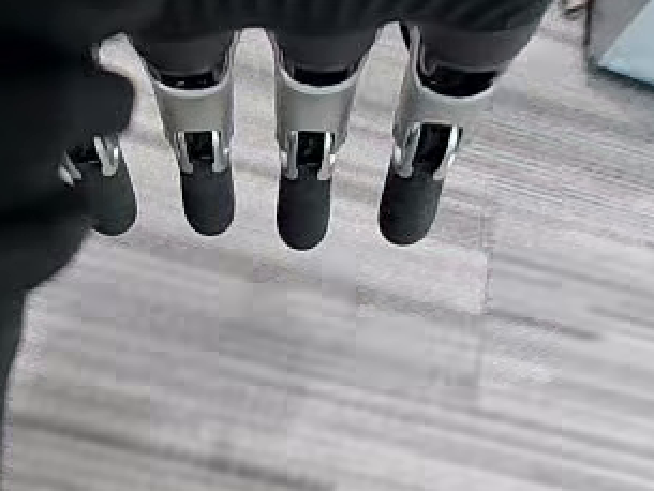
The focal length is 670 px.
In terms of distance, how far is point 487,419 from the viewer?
63.6cm

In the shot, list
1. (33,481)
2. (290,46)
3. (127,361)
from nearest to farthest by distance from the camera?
(290,46) < (33,481) < (127,361)

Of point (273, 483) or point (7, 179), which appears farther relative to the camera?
point (273, 483)

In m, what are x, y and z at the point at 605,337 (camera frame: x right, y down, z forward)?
(0.280, 0.096, 0.713)

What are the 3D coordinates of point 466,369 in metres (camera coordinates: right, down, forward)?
(0.134, 0.120, 0.656)

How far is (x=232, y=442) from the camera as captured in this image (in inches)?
22.19

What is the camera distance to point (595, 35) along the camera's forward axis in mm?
898

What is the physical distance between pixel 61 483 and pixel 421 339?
35.6cm

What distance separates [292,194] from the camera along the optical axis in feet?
0.590

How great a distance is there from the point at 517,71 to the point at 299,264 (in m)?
0.370

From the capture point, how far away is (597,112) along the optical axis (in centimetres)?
85.6

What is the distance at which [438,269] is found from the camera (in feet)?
2.307

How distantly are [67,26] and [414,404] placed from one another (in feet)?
1.951

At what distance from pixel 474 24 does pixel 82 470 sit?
1.705 feet

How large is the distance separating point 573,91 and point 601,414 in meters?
0.385

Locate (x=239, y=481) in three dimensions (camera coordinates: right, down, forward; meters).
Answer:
(-0.074, 0.199, 0.548)

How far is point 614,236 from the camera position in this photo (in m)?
0.778

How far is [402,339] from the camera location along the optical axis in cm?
65.4

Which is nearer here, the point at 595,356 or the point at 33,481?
the point at 33,481

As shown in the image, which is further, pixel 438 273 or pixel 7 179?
pixel 438 273

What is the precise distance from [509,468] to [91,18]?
62.6cm

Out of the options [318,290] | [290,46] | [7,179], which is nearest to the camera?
[7,179]

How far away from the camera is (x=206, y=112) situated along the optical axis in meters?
0.157
